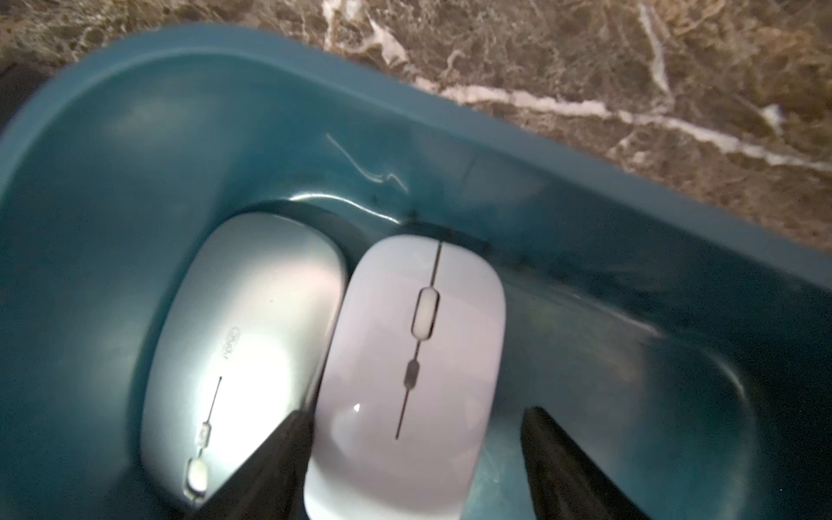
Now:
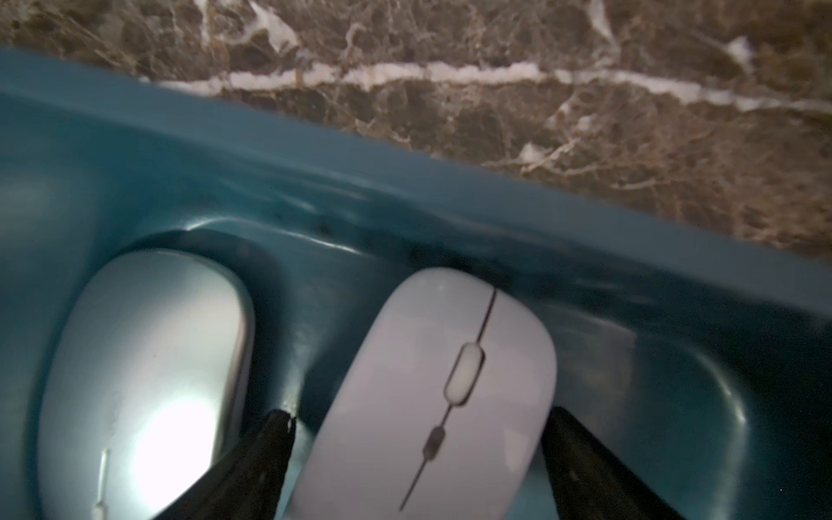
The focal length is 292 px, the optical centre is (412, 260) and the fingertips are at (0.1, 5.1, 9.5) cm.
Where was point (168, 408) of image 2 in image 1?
[273, 349]
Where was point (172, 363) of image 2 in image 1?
[284, 309]
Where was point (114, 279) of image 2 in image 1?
[235, 232]
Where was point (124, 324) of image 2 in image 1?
[243, 271]
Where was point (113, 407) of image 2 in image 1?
[231, 339]
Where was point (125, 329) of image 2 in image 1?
[244, 275]
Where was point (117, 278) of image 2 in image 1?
[239, 232]
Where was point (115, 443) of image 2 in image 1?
[227, 373]
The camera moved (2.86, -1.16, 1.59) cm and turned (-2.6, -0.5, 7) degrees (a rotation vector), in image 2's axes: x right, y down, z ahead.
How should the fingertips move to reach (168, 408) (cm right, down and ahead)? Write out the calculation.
In image 1: (273, 349)
Lens distortion: small
With the camera's turn undone = (273, 349) rotated by (2.6, 0.5, -7) degrees = (289, 350)
Shift in x = 289 - 168 = 121 px
Pixels from centre = 289 - 412 = -123 px
Depth = (focal length · move right - pixels from centre · move ahead) / shift = (292 · 2.86 - (-123) · 1.59) / 121 = (835.12 - (-195.57)) / 121 = 1030.69 / 121 = 8.5 cm
Right of the camera ≈ -7.1 cm
Down from the camera ≈ 4.0 cm
From the fingertips = (right, down, depth) - fingertips = (-7.1, 4.0, 8.5) - (0.1, 5.1, 9.5) = (-7.2, -1.1, -1.0) cm
If I closed now, would that point be between the fingertips? no
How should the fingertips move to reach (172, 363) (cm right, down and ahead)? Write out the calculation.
In image 1: (284, 309)
Lens distortion: small
With the camera's turn undone = (284, 309) rotated by (2.6, 0.5, -7) degrees = (294, 310)
Shift in x = 294 - 172 = 122 px
Pixels from centre = 294 - 412 = -118 px
Depth = (focal length · move right - pixels from centre · move ahead) / shift = (292 · 2.86 - (-118) · 1.59) / 122 = (835.12 - (-187.62)) / 122 = 1022.74 / 122 = 8.4 cm
Right of the camera ≈ -6.9 cm
Down from the camera ≈ 2.8 cm
From the fingertips = (right, down, depth) - fingertips = (-6.9, 2.8, 8.4) - (0.1, 5.1, 9.5) = (-7.0, -2.3, -1.1) cm
If I closed now, would that point be between the fingertips? no
